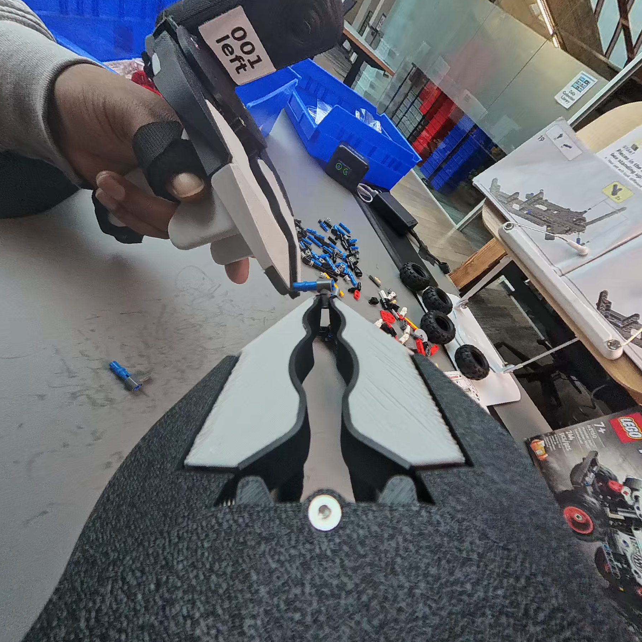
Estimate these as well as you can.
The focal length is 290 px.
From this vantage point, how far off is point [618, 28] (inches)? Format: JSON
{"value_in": 119.3}
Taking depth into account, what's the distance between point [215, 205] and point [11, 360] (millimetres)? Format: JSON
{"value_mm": 149}
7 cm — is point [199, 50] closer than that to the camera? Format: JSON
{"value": false}
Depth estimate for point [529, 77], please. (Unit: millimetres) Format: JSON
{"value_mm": 3383}
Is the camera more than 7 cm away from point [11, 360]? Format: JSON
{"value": true}
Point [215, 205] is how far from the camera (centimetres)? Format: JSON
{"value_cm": 15.5}
